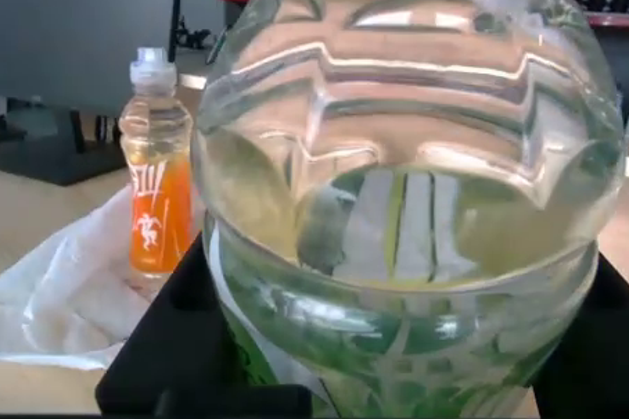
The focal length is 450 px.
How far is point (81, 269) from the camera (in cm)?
41.5
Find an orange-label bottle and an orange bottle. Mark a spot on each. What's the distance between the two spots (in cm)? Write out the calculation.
Orange-label bottle: at (161, 178), depth ~ 43.2 cm
Orange bottle: at (154, 120), depth ~ 41.6 cm
Offset in the image plane ~ 5.3 cm
Depth offset = 43.2 - 41.6 = 1.6 cm
Total distance = sqrt(offset in the image plane**2 + depth offset**2) = sqrt(5.3**2 + 1.6**2) = 5.5 cm
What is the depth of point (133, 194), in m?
0.442
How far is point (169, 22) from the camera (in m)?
0.674
